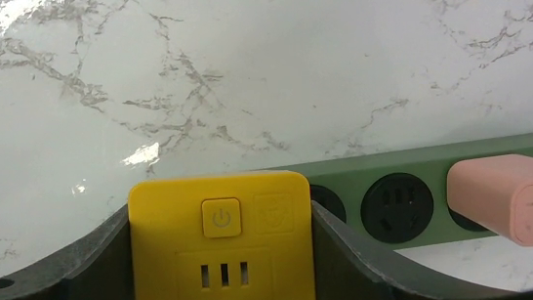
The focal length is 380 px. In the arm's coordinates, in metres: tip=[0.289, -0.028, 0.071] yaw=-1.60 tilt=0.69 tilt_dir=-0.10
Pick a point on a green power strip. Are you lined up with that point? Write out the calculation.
Green power strip: pixel (349, 177)
Going straight down, the gripper lands at: (224, 216)
Gap right in the picture ≈ 0.062 m
Gap up in the picture ≈ 0.007 m
Picture right, in the arm's axes = (cos(yaw), sin(yaw)) = (cos(-1.60), sin(-1.60)) = (-0.029, -1.000)
Picture up, in the arm's axes = (-sin(yaw), cos(yaw)) = (1.000, -0.029)
Move = gap right × picture right + gap up × picture up = 0.062 × (-0.029, -1.000) + 0.007 × (1.000, -0.029) = (0.005, -0.062) m
New position = tip + move = (0.289, -0.028) + (0.005, -0.062) = (0.294, -0.090) m
Distance to move = √(0.005² + (-0.062)²) = 0.062 m
Lined up (within 0.02 m)? 0.062 ≥ 0.02, so no
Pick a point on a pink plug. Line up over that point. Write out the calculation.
Pink plug: pixel (497, 192)
Going straight down, the gripper lands at: (224, 216)
Gap right in the picture ≈ 0.116 m
Gap up in the picture ≈ 0.006 m
Picture right, in the arm's axes = (cos(yaw), sin(yaw)) = (cos(-1.60), sin(-1.60)) = (-0.029, -1.000)
Picture up, in the arm's axes = (-sin(yaw), cos(yaw)) = (1.000, -0.029)
Move = gap right × picture right + gap up × picture up = 0.116 × (-0.029, -1.000) + 0.006 × (1.000, -0.029) = (0.003, -0.116) m
New position = tip + move = (0.289, -0.028) + (0.003, -0.116) = (0.292, -0.144) m
Distance to move = √(0.003² + (-0.116)²) = 0.116 m
Lined up before the move (within 0.02 m)? 0.116 ≥ 0.02, so no
